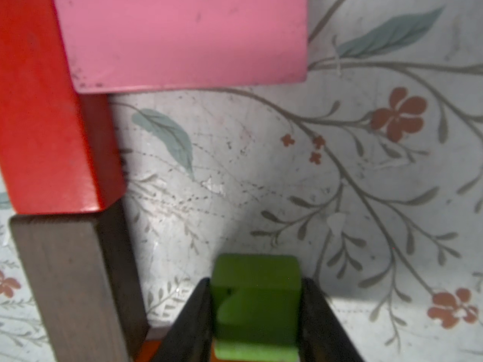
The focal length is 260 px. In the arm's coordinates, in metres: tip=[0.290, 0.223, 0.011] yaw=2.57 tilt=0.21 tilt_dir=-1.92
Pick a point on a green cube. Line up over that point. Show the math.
Green cube: pixel (256, 304)
Spot straight below the gripper: (261, 292)
Error right in the picture ≈ -0.002 m
Error up in the picture ≈ 0.006 m (measured in the arm's xy plane; from this camera angle, the point appears below the landing spot)
Picture right, in the arm's axes = (cos(yaw), sin(yaw)) = (cos(2.57), sin(2.57)) = (-0.841, 0.541)
Picture up, in the arm's axes = (-sin(yaw), cos(yaw)) = (-0.541, -0.841)
Move = error right · picture right + error up · picture up = -0.002 · (-0.841, 0.541) + 0.006 · (-0.541, -0.841) = (-0.002, -0.006) m
New position = tip + move = (0.290, 0.223) + (-0.002, -0.006) = (0.288, 0.217) m
Distance to move = √((-0.002)² + (-0.006)²) = 0.006 m
Already lined up (within 0.02 m)? 0.006 < 0.02, so yes
